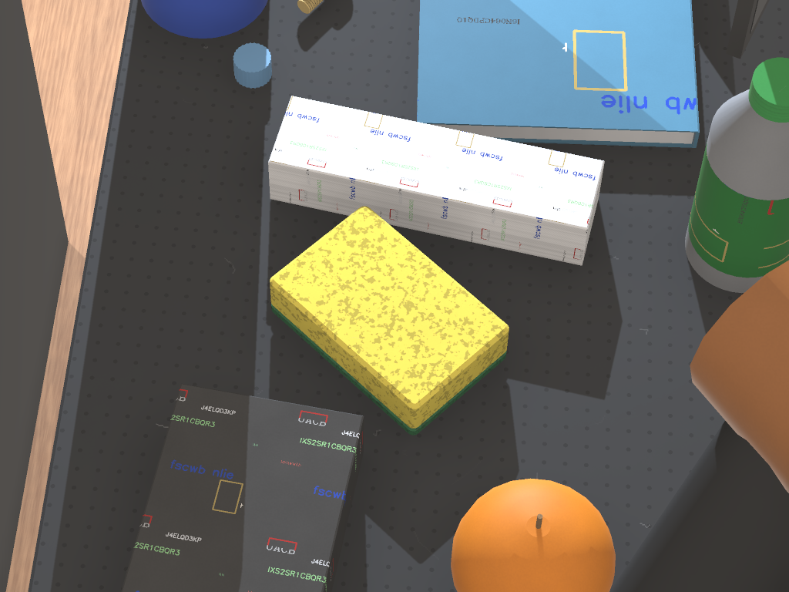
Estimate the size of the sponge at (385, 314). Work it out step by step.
Actual size ≈ 11.1 cm
Endpoints: (310, 247), (468, 388)
Apparent size = √((468 - 310)² + (388 - 247)²) = 212 px
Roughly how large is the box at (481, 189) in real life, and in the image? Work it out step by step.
Actual size ≈ 17.4 cm
Endpoints: (274, 145), (594, 213)
Apparent size = √((594 - 274)² + (213 - 145)²) = 327 px
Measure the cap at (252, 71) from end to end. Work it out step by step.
Actual size ≈ 2.5 cm
Endpoints: (252, 43), (252, 87)
Apparent size = 87 - 43 = 44 px
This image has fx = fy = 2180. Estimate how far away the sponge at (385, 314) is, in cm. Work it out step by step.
Depth = focal length · actual size / apparent size = 2180 · 11.1 / 212 = 114.1 cm
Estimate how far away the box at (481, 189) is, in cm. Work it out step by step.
Depth = focal length · actual size / apparent size = 2180 · 17.4 / 327 = 116.0 cm
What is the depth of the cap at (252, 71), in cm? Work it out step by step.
Depth = focal length · actual size / apparent size = 2180 · 2.5 / 44 = 123.9 cm
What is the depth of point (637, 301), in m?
1.153
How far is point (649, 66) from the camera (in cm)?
122.0
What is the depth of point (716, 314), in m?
1.149
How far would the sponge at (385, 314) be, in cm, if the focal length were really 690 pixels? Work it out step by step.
Depth = focal length · actual size / apparent size = 690 · 11.1 / 212 = 36.1 cm
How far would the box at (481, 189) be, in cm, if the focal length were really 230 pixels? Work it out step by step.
Depth = focal length · actual size / apparent size = 230 · 17.4 / 327 = 12.2 cm
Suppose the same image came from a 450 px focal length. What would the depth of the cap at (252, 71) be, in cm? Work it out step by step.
Depth = focal length · actual size / apparent size = 450 · 2.5 / 44 = 25.6 cm
